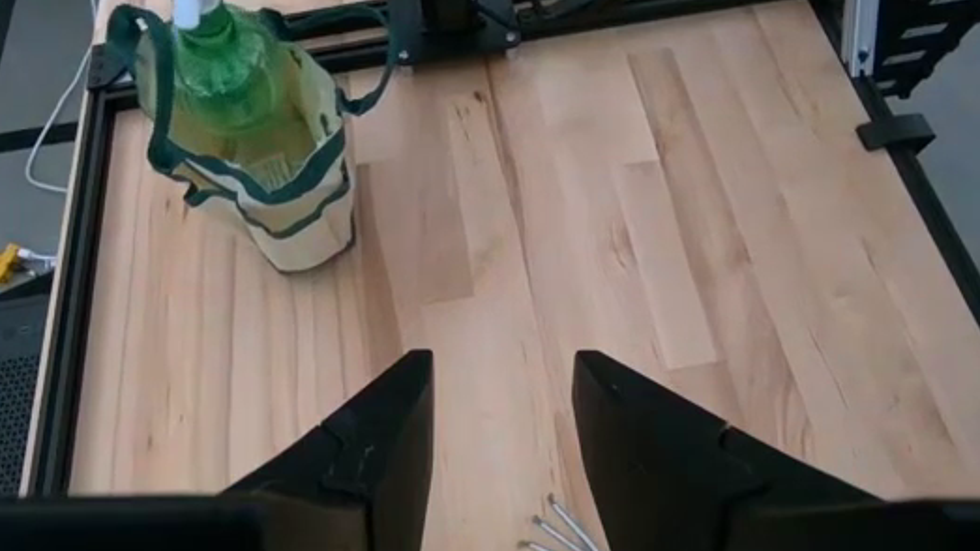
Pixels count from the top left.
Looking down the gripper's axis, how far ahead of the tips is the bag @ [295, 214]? About 33.7 cm
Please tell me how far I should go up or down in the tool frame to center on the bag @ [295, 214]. Down 5.3 cm
